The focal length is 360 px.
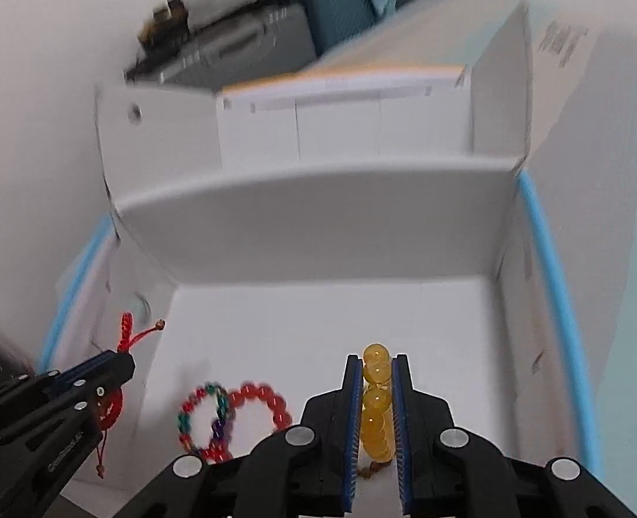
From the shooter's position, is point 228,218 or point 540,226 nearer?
point 540,226

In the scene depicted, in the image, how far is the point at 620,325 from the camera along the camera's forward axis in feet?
0.714

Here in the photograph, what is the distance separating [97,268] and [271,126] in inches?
11.54

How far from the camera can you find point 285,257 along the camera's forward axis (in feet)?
1.011

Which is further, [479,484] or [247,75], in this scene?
[247,75]

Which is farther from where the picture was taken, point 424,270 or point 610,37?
point 610,37

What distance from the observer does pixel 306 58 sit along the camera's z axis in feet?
2.781

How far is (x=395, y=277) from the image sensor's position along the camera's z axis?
30.5cm

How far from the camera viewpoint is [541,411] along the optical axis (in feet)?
0.504

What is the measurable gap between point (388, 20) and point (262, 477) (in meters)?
1.106

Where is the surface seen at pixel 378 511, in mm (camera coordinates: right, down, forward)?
(33, 168, 195)

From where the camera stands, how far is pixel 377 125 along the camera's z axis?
42.8 cm

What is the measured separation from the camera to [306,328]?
30.2cm

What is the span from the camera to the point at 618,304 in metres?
0.230

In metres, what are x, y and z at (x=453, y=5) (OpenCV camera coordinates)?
(0.350, -0.747, 0.803)

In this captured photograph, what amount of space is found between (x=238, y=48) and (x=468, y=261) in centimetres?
72.0

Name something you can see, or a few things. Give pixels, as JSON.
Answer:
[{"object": "multicoloured bead bracelet", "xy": [205, 419]}, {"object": "yellow bead bracelet", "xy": [375, 407]}]

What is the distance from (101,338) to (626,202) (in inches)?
21.92
